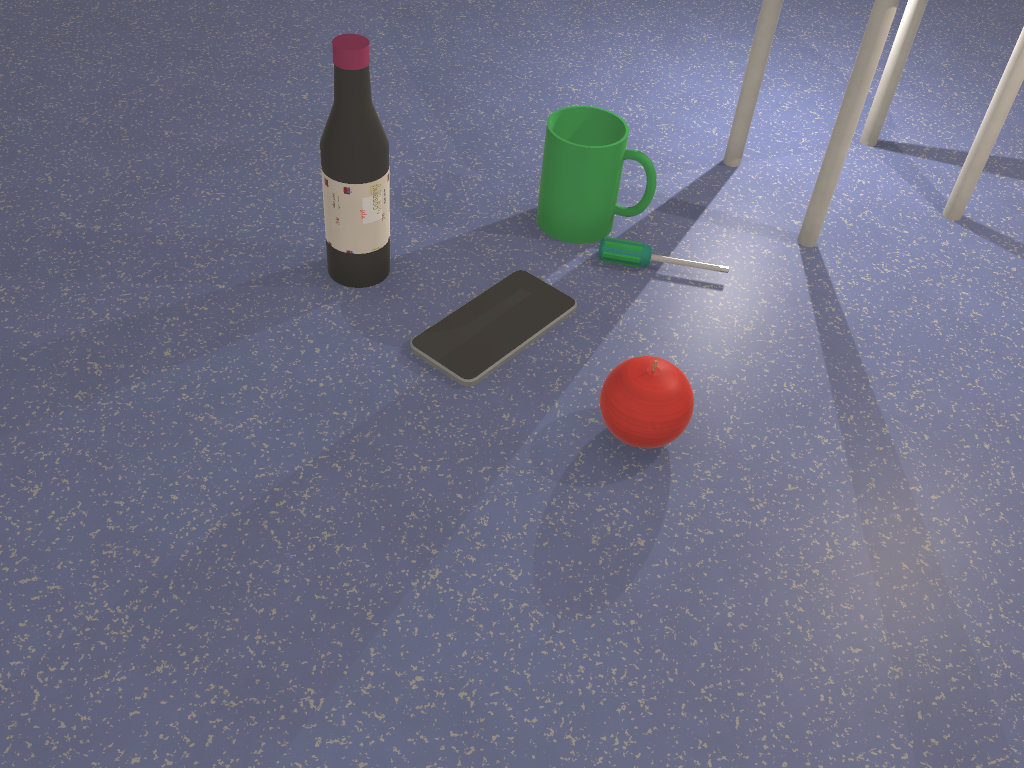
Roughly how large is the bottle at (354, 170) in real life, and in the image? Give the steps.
Actual span ≈ 23.4 cm
Edges: (351, 34), (357, 287)
Span in pixels = sqrt((357 - 351)^2 + (287 - 34)^2) = 253 px
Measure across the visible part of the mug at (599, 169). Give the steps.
Actual span ≈ 13.2 cm
Edges: (591, 242), (606, 110)
Span in pixels = sqrt((606 - 591)^2 + (242 - 110)^2) = 133 px
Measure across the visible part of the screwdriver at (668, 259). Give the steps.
Actual span ≈ 13.0 cm
Edges: (599, 248), (728, 269)
Span in pixels = sqrt((728 - 599)^2 + (269 - 248)^2) = 131 px
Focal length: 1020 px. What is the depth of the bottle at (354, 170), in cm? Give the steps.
Distance = focal length * actual span / span in pixels = 1020 * 23.4 / 253 = 94.3 cm
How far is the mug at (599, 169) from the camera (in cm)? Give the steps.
Distance = focal length * actual span / span in pixels = 1020 * 13.2 / 133 = 101.2 cm
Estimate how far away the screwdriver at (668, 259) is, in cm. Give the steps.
Distance = focal length * actual span / span in pixels = 1020 * 13.0 / 131 = 101.2 cm
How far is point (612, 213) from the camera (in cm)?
104.7
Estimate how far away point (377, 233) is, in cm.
93.7
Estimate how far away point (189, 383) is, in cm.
86.2
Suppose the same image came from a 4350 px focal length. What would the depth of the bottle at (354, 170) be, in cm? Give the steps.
Distance = focal length * actual span / span in pixels = 4350 * 23.4 / 253 = 402.3 cm
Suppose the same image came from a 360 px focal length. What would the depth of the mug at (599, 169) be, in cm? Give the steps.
Distance = focal length * actual span / span in pixels = 360 * 13.2 / 133 = 35.7 cm
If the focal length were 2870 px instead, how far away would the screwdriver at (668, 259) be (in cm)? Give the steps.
Distance = focal length * actual span / span in pixels = 2870 * 13.0 / 131 = 284.8 cm
